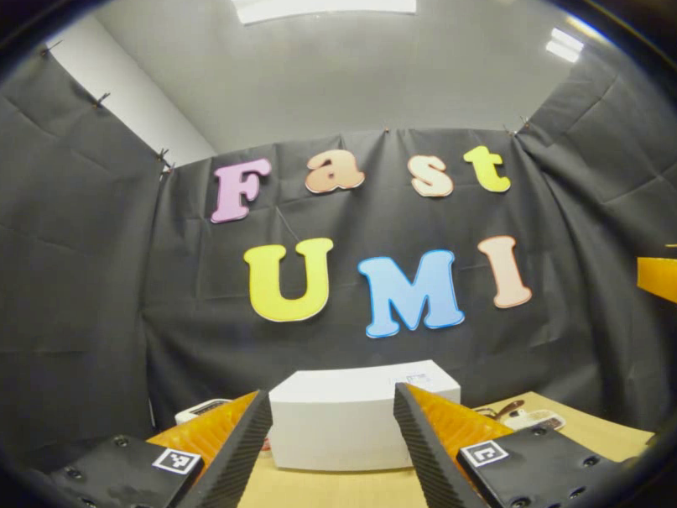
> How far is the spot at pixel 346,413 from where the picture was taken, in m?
About 0.478 metres
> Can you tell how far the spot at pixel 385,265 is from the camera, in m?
About 1.004 metres
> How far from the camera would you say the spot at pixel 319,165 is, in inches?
About 47.4 inches
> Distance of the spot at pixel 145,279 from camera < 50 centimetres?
No
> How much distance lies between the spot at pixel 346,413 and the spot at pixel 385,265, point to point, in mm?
About 643 millimetres
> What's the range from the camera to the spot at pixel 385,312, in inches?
About 37.3 inches
